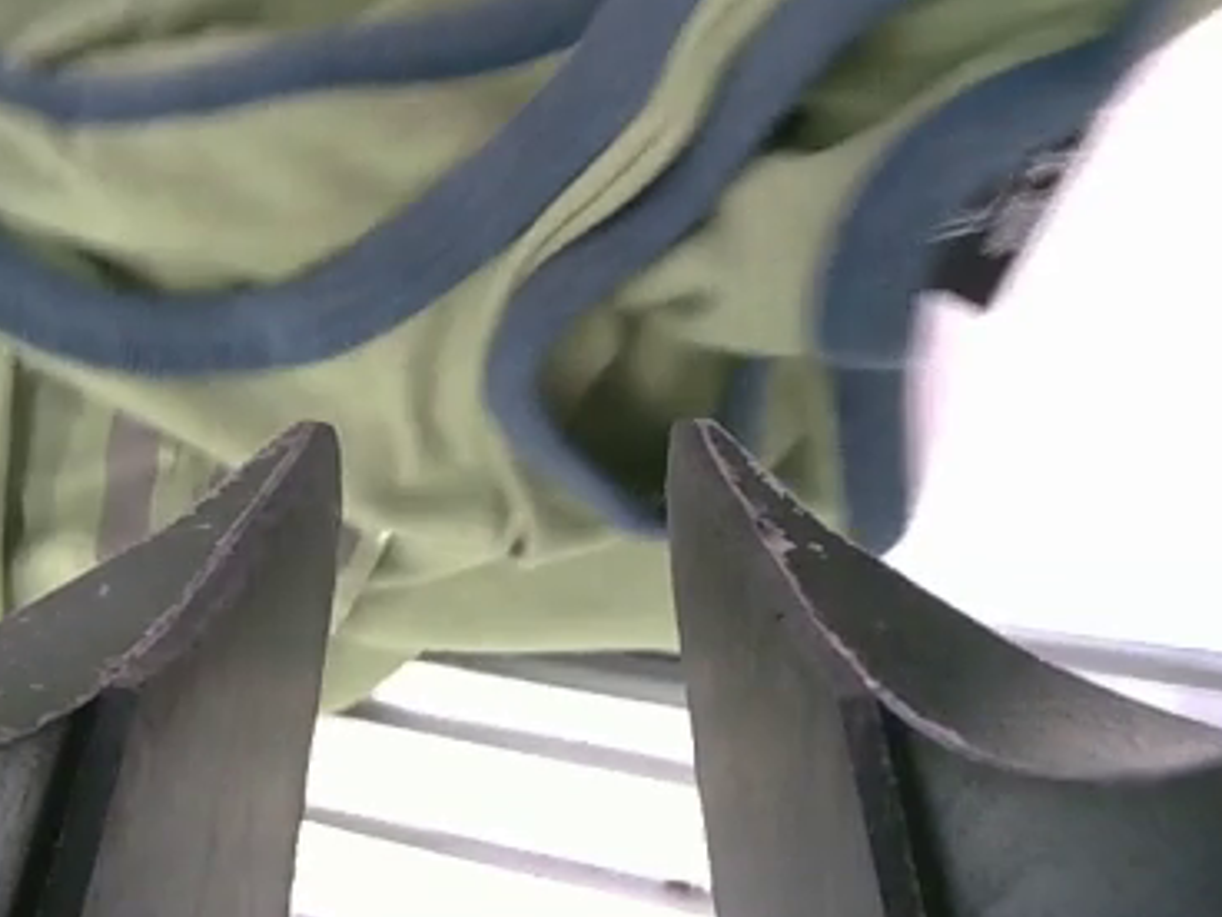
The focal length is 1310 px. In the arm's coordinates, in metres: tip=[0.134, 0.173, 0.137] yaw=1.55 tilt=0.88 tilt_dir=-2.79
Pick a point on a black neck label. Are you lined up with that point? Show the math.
Black neck label: pixel (981, 244)
Where the gripper would land if lowered vertically: (700, 357)
Gap right in the image ≈ 0.046 m
Gap up in the image ≈ 0.022 m
Image right, in the arm's axes = (cos(yaw), sin(yaw)) = (cos(1.55), sin(1.55)) = (0.021, 1.000)
Image up, in the arm's axes = (-sin(yaw), cos(yaw)) = (-1.000, 0.021)
Move = gap right × image right + gap up × image up = 0.046 × (0.021, 1.000) + 0.022 × (-1.000, 0.021) = (-0.021, 0.046) m
New position = tip + move = (0.134, 0.173) + (-0.021, 0.046) = (0.113, 0.219) m
Distance to move = √((-0.021)² + 0.046²) = 0.051 m
Lined up (within 0.02 m)? 0.051 ≥ 0.02, so no
